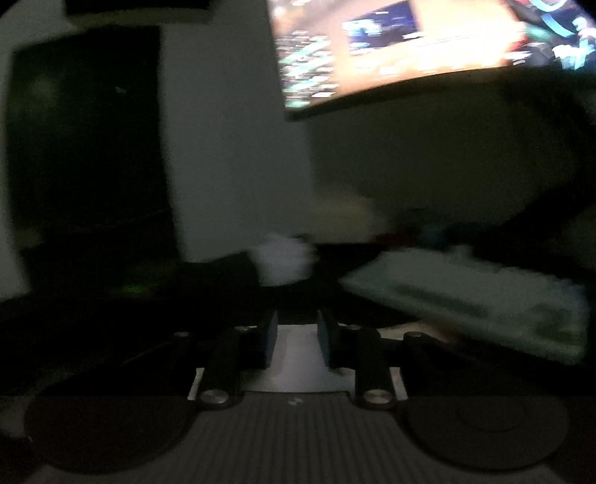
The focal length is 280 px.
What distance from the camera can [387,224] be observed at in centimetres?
55.8

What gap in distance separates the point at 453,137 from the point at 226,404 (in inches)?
22.38

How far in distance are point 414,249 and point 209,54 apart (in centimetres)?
130.1

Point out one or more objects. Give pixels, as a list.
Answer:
- wipe (298,357)

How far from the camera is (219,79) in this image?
107.4 cm

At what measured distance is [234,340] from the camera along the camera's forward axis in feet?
0.279

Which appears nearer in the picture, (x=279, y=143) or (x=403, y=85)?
(x=403, y=85)

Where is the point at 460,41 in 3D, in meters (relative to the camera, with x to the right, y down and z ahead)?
(0.167, -0.222, 0.190)

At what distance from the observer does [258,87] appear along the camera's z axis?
885mm

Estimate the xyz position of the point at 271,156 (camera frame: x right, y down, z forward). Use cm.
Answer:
(-10.5, -34.3, 94.0)

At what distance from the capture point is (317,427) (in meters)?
0.051

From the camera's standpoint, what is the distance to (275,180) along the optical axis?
955mm

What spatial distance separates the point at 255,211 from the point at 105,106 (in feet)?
3.106

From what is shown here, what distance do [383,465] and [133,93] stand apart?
60.63 inches

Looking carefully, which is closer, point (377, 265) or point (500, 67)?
point (500, 67)

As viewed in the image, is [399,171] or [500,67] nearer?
[500,67]

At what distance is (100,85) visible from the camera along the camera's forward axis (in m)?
0.907

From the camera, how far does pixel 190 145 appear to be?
117.3 centimetres
